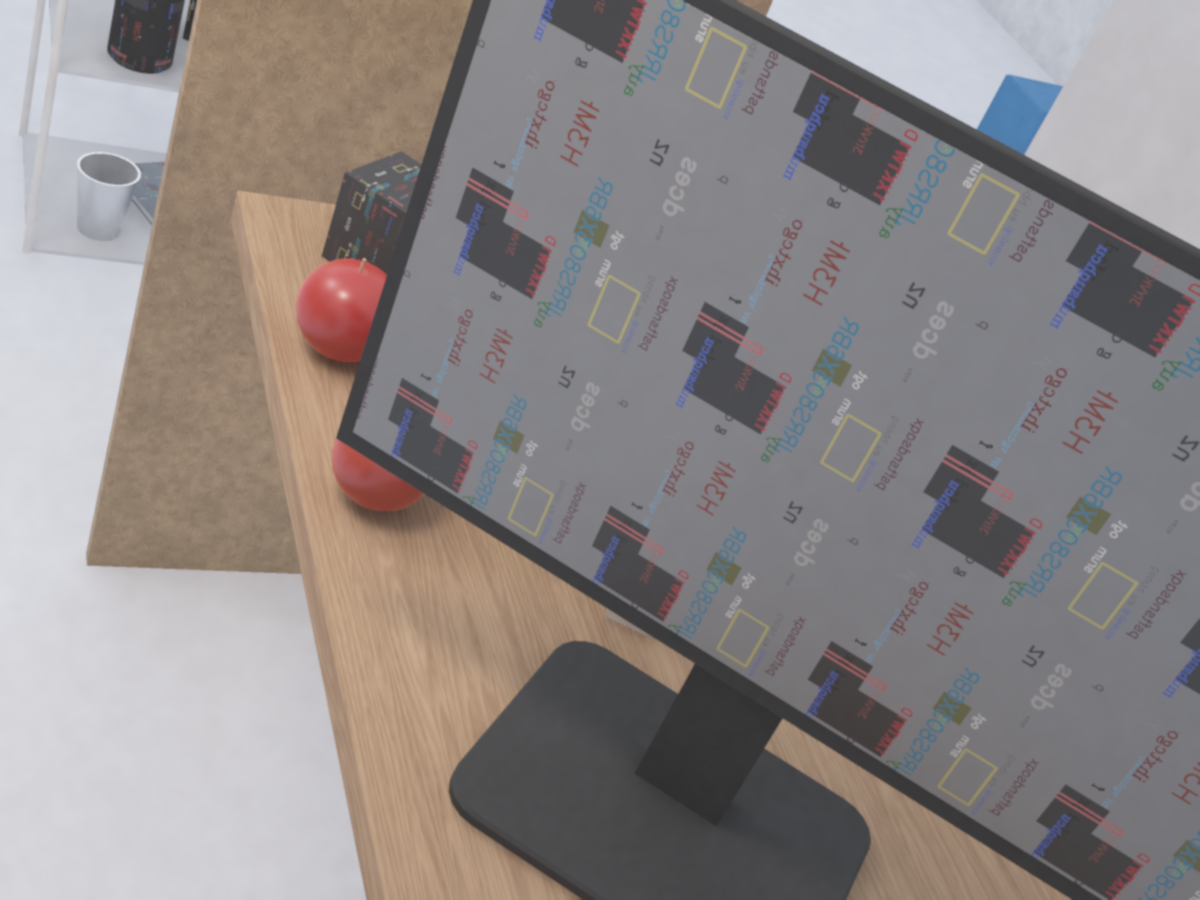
What depth would a depth sensor at the camera report for the spot at column 139, row 59? Report lengths in inches.
Answer: 82.8 inches
What depth would a depth sensor at the camera report for the spot at column 598, row 183? Report lengths in inches.
Answer: 28.8 inches
What depth would a depth sensor at the camera report for the spot at column 919, row 512? Report lengths in inches.
Answer: 28.9 inches
What depth would a depth sensor at the camera report for the spot at column 766, row 730? Report lengths in inches.
Answer: 33.2 inches
